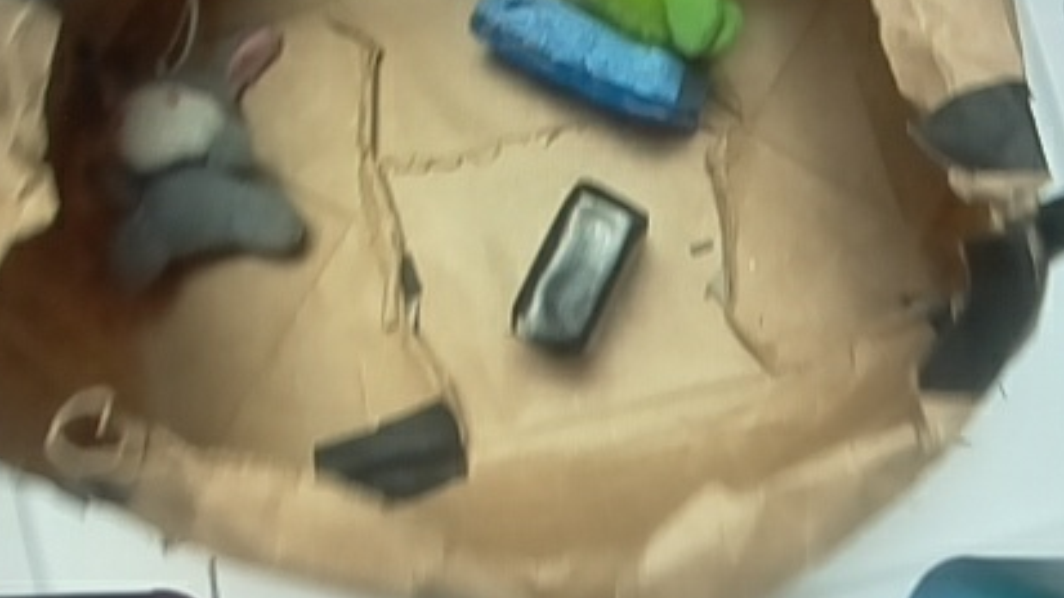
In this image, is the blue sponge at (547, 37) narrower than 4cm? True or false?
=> True.
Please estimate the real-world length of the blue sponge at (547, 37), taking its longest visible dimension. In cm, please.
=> 7.5
